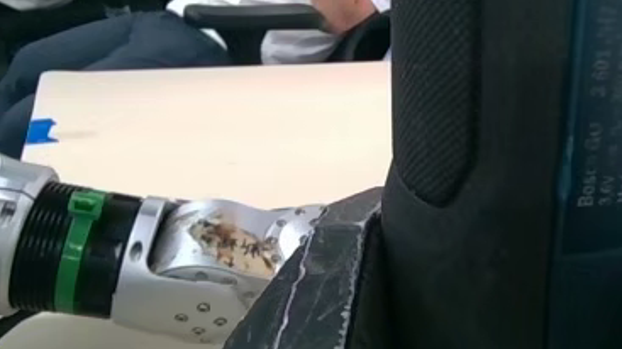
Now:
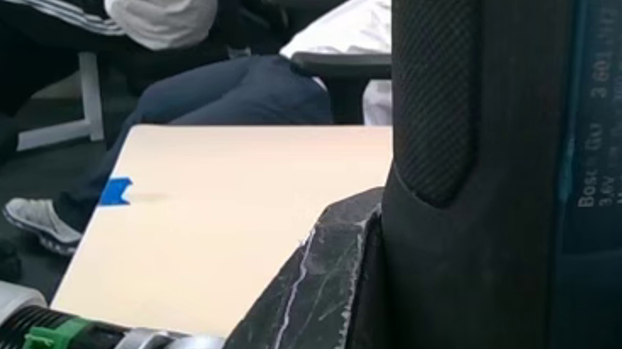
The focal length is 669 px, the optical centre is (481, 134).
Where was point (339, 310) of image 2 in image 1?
on the gripper
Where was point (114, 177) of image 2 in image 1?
[35, 118]
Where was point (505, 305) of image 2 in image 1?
on the gripper
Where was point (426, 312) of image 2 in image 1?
on the gripper
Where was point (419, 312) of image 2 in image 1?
on the gripper
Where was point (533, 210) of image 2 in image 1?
on the gripper
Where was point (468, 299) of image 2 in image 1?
on the gripper
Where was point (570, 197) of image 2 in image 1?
on the gripper
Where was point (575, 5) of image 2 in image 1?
on the gripper
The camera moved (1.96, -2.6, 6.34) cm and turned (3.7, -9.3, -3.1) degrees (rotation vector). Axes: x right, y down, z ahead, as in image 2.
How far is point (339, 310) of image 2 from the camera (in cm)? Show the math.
Same point in image 1: it moves with the camera, so can't triangulate
Depth by eye ≈ 6.2 cm
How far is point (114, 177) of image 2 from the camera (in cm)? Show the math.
Same point in image 1: (35, 118)
Lens distortion: small
With the camera's turn undone = (35, 118) rotated by (-3.7, 9.3, 3.1) degrees = (178, 142)
Disparity in x = 178 - 114 = 64 px
Pixels from centre = 178 - 481 = -303 px
Depth = (focal length * move right - pixels from centre * move ahead) / disparity = (669 * 1.96 - (-303) * 6.34) / 64 = (1311.24 - (-1921.02)) / 64 = 3232.26 / 64 = 50.5 cm
